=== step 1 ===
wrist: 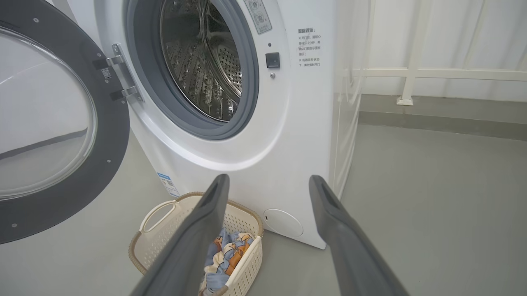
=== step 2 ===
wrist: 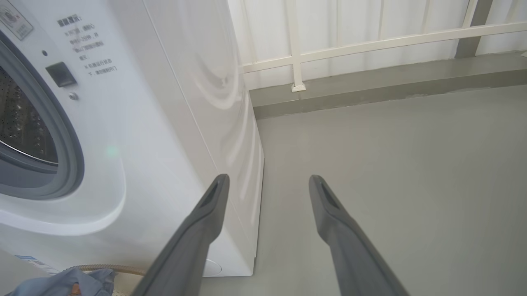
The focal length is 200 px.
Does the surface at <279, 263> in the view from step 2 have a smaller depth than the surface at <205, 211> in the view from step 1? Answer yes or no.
No

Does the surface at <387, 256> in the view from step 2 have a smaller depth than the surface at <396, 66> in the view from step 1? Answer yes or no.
Yes

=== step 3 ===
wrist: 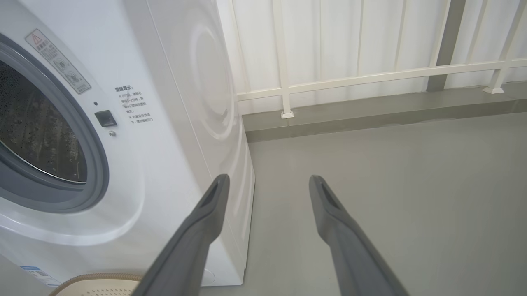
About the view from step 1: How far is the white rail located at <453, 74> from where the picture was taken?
87.5 cm

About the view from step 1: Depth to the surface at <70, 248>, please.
66.8 cm

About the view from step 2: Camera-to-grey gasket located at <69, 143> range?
24.9 cm

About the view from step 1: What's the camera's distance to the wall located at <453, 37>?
83.4 cm

